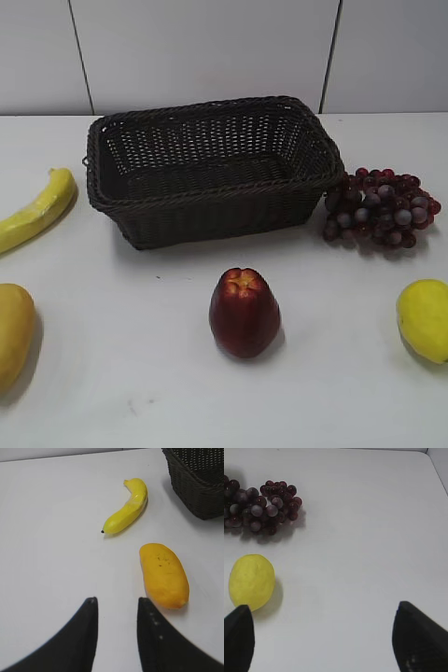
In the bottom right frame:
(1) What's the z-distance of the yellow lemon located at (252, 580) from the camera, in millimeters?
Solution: 332mm
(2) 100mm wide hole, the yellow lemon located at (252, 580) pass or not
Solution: Yes
